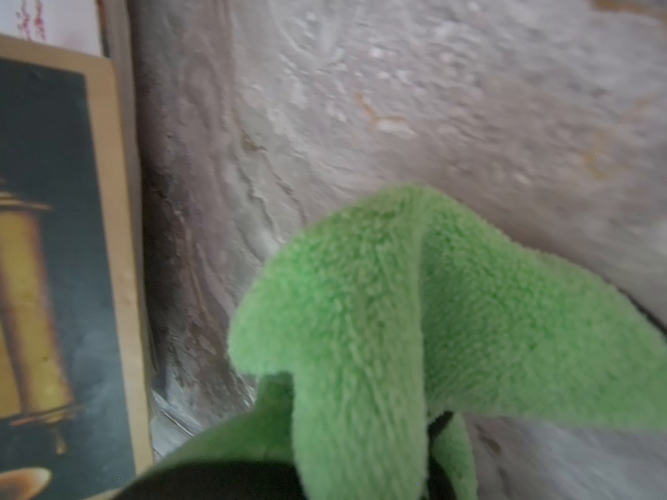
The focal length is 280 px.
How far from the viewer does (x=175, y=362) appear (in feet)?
0.664

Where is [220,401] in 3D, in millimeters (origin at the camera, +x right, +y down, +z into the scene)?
(-70, 88, 182)

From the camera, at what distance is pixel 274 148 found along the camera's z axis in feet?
0.425

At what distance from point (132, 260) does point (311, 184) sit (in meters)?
0.095

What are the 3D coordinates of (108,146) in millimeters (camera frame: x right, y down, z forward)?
(-95, -41, 126)

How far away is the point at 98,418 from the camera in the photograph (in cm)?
15.8

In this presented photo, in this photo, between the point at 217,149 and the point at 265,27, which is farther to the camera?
the point at 217,149

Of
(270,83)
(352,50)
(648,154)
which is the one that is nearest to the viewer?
(648,154)

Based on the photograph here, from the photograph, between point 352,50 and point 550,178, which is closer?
point 550,178

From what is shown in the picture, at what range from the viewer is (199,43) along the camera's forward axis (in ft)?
0.470

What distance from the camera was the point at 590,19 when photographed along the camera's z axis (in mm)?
70

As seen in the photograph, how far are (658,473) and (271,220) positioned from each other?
0.158 metres

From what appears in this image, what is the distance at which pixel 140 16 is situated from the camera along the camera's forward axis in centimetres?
16.2

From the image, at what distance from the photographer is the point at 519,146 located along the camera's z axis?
82mm

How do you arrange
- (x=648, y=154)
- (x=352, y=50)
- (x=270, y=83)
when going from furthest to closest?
(x=270, y=83) → (x=352, y=50) → (x=648, y=154)

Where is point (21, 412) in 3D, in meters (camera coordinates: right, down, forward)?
(-0.148, 0.072, 0.145)

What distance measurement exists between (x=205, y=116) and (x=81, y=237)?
7.7 centimetres

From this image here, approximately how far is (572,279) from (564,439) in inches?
2.00

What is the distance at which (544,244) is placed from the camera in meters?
0.082

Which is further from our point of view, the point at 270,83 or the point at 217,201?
the point at 217,201

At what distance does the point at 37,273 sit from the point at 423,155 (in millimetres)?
169

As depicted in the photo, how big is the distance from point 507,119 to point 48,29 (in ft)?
0.843

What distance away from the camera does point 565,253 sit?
0.262 ft
